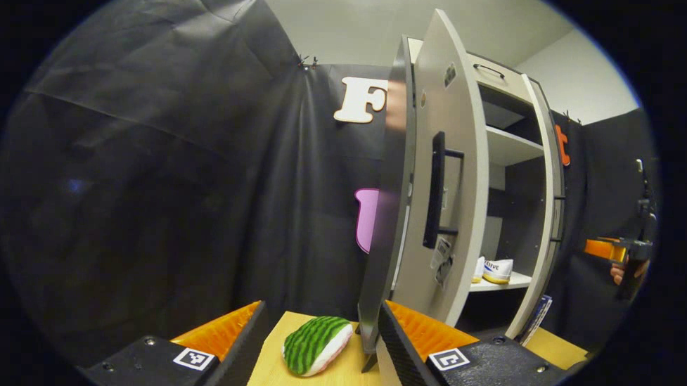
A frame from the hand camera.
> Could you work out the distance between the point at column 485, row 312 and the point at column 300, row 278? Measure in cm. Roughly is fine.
79cm
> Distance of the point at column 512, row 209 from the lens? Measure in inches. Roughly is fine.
26in
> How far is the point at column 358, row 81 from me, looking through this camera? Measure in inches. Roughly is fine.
43in
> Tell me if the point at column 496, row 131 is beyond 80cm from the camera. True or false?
false
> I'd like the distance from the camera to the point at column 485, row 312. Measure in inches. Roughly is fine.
22in
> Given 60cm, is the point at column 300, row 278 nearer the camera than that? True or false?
false
